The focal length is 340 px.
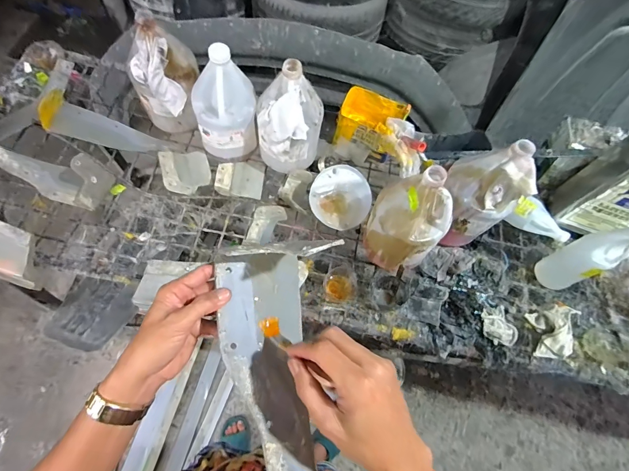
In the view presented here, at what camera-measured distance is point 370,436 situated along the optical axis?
0.818 feet

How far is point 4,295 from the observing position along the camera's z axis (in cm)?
146.7

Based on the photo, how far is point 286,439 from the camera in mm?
319

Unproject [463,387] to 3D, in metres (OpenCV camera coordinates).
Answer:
(0.654, 0.677, 1.490)

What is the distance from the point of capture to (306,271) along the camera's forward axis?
0.802 meters

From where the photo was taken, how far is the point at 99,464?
31.0 centimetres

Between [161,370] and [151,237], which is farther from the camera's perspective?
[151,237]

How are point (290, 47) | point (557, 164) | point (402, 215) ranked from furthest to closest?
point (290, 47) > point (557, 164) > point (402, 215)

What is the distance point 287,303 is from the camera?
1.251ft

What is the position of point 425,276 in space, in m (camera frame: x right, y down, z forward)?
(0.268, 0.102, 0.832)

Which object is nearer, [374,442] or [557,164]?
[374,442]

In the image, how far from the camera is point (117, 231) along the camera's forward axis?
0.823m

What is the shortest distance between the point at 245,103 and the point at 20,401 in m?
1.539

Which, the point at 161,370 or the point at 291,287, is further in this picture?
the point at 291,287

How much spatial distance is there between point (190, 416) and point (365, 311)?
0.992 meters

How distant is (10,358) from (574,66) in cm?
264.6

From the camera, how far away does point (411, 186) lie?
639 millimetres

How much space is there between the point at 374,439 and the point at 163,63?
0.809 metres

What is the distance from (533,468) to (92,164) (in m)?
1.936

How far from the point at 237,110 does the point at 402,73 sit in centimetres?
100.5

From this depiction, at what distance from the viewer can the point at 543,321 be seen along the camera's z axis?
80.2 cm

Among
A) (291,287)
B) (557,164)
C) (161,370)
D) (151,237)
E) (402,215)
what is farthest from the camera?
(557,164)

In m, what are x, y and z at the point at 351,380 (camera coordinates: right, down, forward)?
(0.027, 0.109, 0.249)
